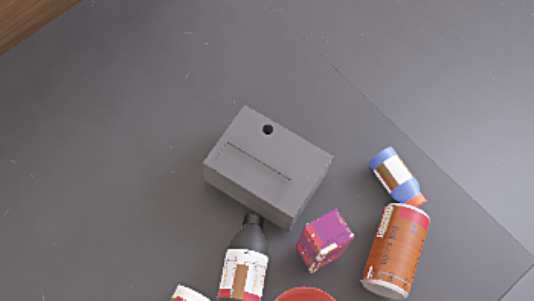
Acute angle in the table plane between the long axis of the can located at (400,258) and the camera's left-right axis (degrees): 70
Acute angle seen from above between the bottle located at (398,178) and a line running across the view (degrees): 58
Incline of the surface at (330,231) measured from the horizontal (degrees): 0
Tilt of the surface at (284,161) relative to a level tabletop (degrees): 0
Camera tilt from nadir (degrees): 23
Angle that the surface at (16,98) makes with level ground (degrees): 0
